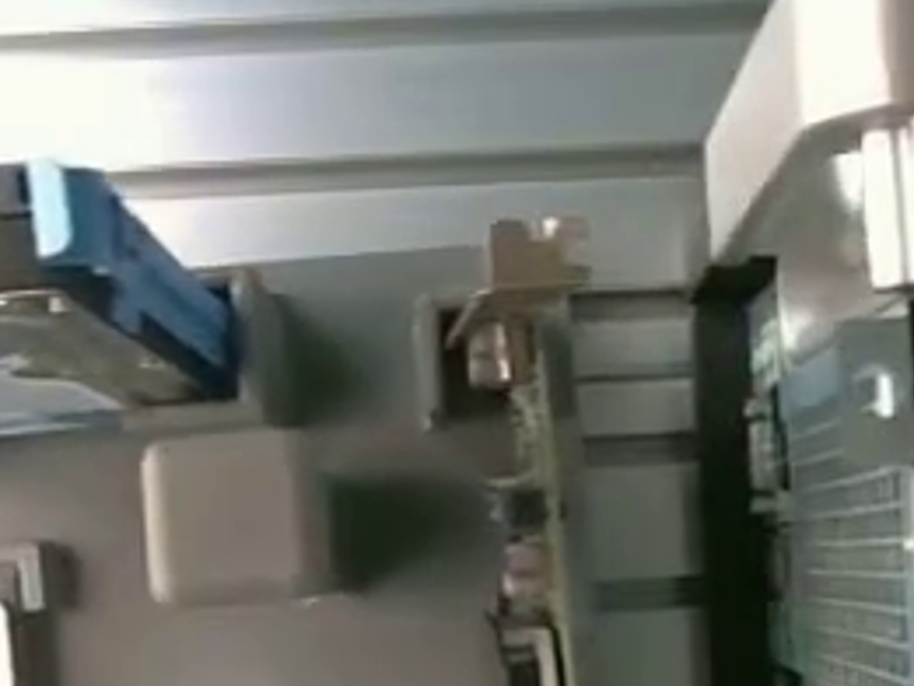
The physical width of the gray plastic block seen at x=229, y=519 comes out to 3.1 cm.
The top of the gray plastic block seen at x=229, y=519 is 14.5 cm above the table.
